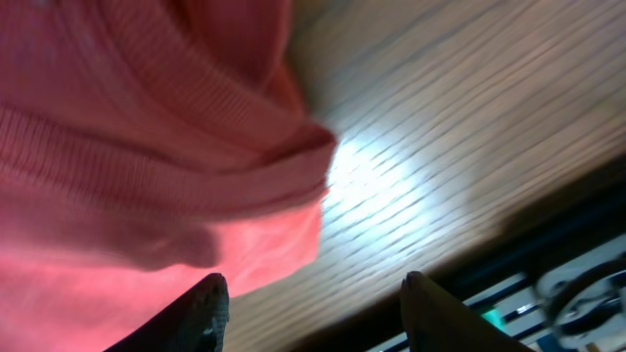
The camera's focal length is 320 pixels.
the spot at pixel x=454, y=231/the spot at pixel x=64, y=67 closer to camera:
the spot at pixel x=64, y=67
farthest of the spot at pixel x=543, y=88 and the spot at pixel x=90, y=326:
the spot at pixel x=90, y=326
nearer of the spot at pixel x=551, y=41 and the spot at pixel x=268, y=314:
the spot at pixel x=551, y=41
distance the spot at pixel x=90, y=326 to the spot at pixel x=133, y=329:
2 cm
